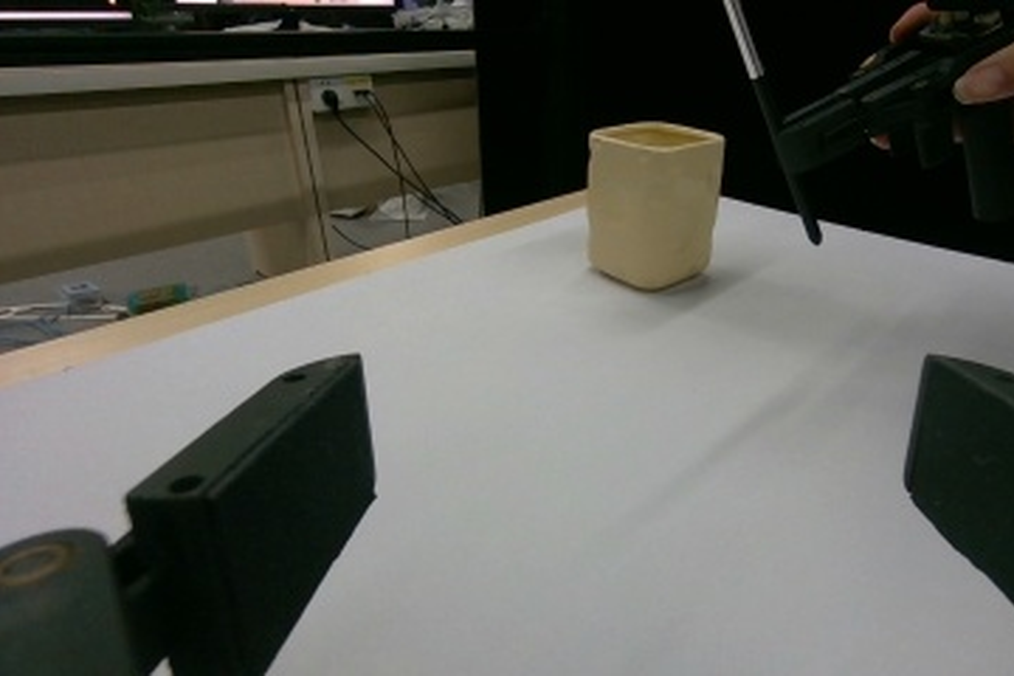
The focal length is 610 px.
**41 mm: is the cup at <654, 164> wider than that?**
Yes.

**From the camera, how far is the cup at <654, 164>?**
About 42.8 cm.

